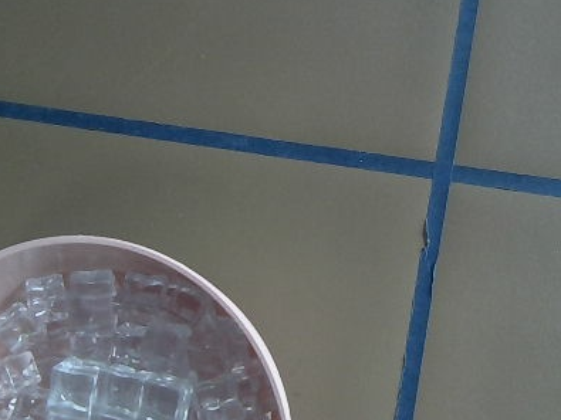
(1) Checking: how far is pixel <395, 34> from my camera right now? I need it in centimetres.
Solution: 38.2 centimetres.
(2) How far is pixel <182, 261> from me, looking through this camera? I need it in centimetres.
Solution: 39.9 centimetres.
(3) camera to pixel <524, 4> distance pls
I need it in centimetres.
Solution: 36.9 centimetres.
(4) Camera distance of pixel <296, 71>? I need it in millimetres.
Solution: 393 millimetres.
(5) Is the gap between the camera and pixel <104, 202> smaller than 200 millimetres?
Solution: No.
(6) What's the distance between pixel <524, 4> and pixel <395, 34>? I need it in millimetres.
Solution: 76 millimetres.
